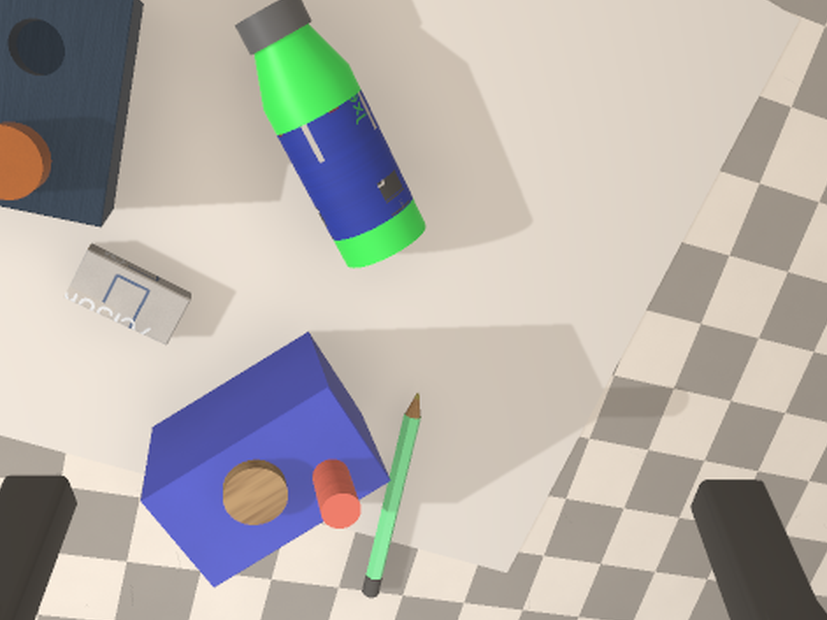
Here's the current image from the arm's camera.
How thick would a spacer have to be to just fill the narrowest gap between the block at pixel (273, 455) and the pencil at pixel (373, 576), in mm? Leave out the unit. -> 22
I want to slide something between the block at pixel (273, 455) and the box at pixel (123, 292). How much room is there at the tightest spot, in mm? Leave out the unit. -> 36
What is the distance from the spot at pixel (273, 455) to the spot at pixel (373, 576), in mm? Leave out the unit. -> 148
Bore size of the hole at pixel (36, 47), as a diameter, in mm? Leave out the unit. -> 20
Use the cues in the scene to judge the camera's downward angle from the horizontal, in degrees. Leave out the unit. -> 69
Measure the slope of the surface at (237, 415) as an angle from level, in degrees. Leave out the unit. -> 90
